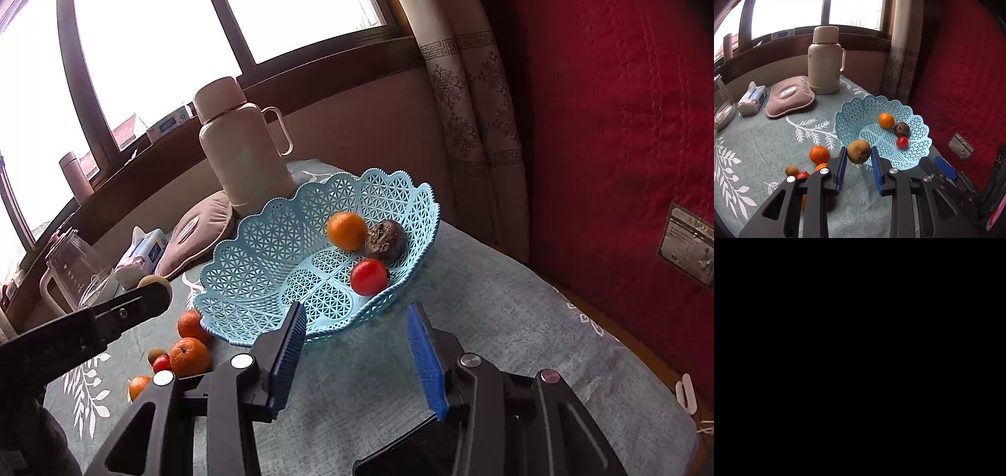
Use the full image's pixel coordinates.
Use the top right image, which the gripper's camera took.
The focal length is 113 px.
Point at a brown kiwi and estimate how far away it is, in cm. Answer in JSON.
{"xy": [858, 151], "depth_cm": 11.3}
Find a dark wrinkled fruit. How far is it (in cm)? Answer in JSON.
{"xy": [901, 129], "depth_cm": 26.2}
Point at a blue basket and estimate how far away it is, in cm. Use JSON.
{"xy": [853, 113], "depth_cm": 28.2}
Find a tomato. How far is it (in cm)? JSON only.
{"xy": [902, 142], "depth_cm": 23.3}
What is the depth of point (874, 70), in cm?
84.4
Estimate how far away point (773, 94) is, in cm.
31.6
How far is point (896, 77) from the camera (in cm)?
84.0
